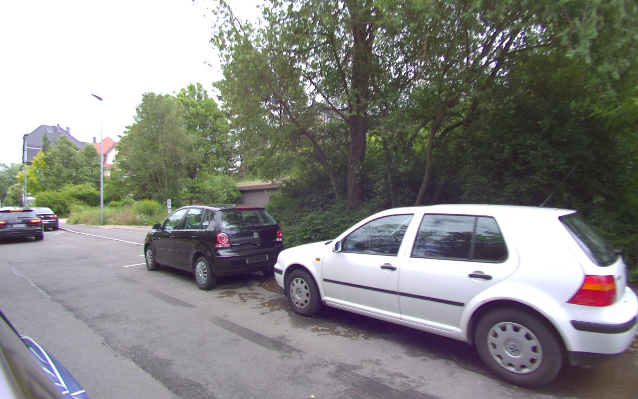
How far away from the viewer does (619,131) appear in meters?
5.79

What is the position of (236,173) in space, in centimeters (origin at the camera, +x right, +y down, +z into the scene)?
(-738, -230, 3148)

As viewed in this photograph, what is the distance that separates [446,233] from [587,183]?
3.86 metres

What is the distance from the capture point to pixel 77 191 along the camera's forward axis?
37.6m

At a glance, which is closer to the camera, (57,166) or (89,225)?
(89,225)

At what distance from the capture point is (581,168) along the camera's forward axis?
5345 mm

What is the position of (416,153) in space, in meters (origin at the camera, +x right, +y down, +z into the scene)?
(2.75, -1.16, 8.88)

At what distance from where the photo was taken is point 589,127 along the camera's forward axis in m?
5.31

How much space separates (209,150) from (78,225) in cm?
1142

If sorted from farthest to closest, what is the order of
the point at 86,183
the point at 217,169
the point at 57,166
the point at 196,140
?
the point at 57,166 > the point at 86,183 > the point at 217,169 > the point at 196,140

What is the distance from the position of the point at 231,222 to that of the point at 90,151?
5774 centimetres

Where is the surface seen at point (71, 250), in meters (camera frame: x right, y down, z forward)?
(-7.77, 1.62, 10.61)

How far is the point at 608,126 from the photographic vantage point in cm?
554

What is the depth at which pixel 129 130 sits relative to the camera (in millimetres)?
30067

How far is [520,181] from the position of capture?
574 centimetres

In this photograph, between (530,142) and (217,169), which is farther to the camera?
(217,169)

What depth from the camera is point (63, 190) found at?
39.9 m

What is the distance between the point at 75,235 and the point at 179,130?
33.7 feet

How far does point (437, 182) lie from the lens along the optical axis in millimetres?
8129

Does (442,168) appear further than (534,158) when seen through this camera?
Yes

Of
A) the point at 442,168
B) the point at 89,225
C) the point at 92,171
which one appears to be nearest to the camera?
the point at 442,168

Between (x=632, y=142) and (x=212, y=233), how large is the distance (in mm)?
7555

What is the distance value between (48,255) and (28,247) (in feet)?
10.8
